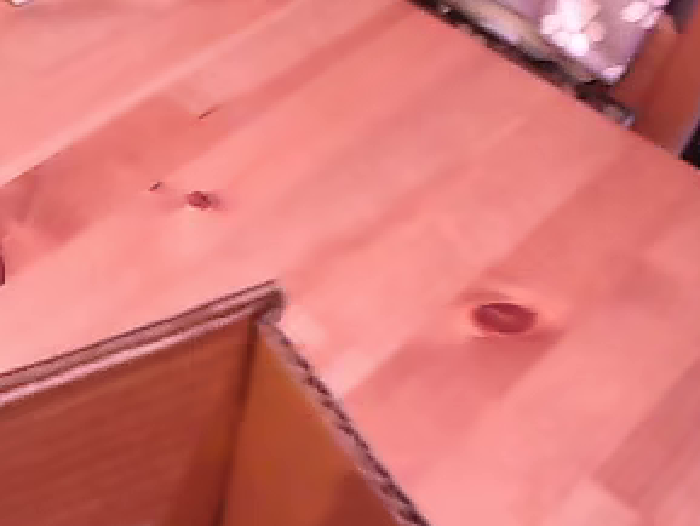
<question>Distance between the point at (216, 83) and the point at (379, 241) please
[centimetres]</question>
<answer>12.8 cm</answer>
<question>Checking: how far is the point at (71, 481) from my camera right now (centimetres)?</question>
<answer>26.7 cm</answer>
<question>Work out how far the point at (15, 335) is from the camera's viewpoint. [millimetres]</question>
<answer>434 mm</answer>
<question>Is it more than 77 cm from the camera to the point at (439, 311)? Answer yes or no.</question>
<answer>No</answer>
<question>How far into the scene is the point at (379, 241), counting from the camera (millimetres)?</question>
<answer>509 mm</answer>
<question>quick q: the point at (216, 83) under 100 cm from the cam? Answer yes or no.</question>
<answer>Yes</answer>
